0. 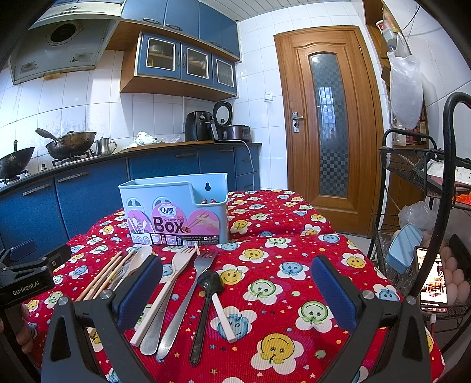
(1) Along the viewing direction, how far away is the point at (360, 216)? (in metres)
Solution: 1.25 m
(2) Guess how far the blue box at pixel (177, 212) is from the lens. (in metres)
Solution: 0.27 m
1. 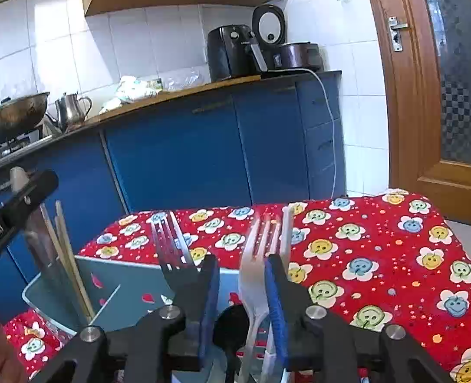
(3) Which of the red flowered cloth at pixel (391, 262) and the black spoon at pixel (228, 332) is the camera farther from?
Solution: the red flowered cloth
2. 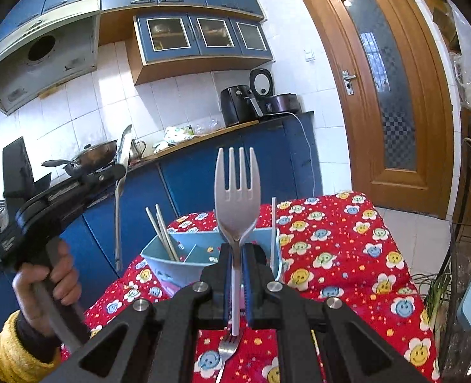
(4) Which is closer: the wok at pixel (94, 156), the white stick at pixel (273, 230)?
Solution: the white stick
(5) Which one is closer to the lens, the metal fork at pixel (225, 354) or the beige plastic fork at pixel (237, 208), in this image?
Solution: the beige plastic fork
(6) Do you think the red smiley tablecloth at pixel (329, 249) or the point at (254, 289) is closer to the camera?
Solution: the point at (254, 289)
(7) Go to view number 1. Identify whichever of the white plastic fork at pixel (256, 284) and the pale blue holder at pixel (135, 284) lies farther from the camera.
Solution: the pale blue holder
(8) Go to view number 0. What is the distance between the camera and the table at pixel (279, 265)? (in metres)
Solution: 0.21 m
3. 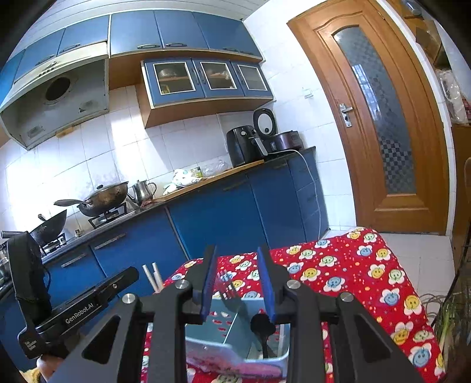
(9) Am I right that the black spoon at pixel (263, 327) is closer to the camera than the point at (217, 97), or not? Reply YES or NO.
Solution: YES
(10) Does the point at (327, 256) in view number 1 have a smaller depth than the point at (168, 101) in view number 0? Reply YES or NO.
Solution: YES
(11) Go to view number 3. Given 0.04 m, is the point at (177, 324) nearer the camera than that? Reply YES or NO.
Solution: NO
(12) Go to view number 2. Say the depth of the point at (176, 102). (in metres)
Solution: 1.26 m
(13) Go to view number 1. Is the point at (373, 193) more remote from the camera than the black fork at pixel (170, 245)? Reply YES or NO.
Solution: YES
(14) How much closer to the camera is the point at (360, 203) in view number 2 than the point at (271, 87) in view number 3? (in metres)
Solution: 1.00 m
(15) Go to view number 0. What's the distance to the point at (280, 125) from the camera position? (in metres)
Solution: 1.48 m
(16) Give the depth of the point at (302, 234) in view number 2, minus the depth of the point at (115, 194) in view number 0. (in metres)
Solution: -0.34 m
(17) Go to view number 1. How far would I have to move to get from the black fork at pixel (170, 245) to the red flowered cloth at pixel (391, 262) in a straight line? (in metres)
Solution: 0.23 m
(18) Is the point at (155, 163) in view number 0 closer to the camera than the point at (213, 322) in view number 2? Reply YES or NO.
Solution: NO
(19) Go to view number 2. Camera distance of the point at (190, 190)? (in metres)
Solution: 0.86 m
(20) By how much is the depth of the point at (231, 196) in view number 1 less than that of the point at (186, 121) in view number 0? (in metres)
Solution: 0.37 m
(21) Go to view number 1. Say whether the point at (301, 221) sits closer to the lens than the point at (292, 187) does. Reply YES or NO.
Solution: YES
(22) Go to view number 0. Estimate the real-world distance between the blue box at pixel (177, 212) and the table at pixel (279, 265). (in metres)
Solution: 0.17 m
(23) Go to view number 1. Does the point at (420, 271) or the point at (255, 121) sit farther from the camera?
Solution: the point at (255, 121)
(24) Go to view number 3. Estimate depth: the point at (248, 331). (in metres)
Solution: 0.18 m
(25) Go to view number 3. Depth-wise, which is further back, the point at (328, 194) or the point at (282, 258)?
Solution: the point at (328, 194)
